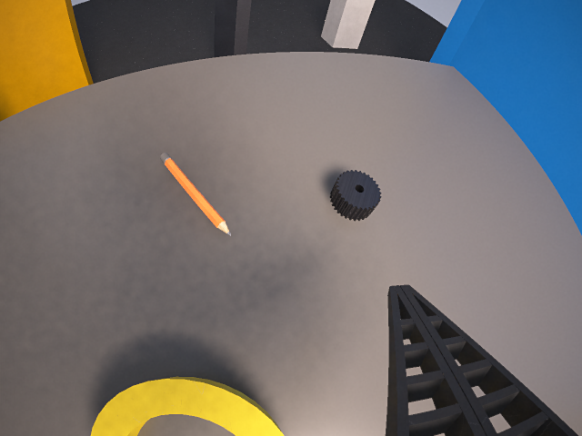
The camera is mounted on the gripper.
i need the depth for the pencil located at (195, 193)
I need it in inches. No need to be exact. around 7 in
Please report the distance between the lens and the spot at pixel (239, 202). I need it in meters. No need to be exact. around 0.20 m
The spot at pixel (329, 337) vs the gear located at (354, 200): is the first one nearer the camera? yes
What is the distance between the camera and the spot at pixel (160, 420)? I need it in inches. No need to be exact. around 5 in
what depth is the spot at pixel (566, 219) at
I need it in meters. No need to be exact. around 0.29 m
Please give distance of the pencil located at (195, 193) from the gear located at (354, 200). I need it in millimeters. around 115 mm
